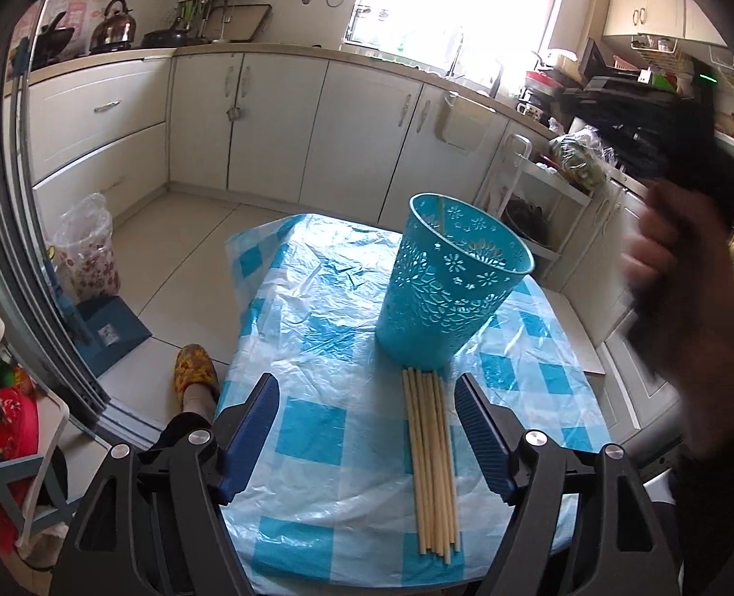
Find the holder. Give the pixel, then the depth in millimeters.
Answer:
[457,282], 231 millimeters

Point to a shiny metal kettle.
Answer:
[116,22]

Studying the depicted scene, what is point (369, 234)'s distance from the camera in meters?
0.507

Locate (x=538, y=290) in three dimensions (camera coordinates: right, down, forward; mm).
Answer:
(354, -16, 541)

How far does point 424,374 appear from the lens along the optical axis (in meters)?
0.313

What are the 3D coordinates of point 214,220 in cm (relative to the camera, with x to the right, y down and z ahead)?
(-67.2, -34.4, 116.2)

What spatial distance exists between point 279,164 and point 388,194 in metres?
0.495

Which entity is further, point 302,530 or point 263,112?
point 263,112

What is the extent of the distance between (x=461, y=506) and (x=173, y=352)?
0.775 m

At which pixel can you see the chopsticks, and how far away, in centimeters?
(431, 463), 23.5 centimeters

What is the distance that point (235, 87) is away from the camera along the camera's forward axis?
0.919 meters

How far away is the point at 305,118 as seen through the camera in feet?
3.356

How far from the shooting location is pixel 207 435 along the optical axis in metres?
0.071

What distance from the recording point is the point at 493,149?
1030 mm

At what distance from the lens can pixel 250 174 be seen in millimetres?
1196

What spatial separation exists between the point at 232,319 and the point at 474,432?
851 millimetres

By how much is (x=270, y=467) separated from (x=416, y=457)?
0.127 metres

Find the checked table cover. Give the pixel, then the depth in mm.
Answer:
(312, 437), 231 mm

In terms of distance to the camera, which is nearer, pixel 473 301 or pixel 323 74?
pixel 473 301

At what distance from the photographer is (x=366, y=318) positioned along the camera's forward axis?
35.9 centimetres

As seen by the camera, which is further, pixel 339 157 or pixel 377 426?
pixel 339 157
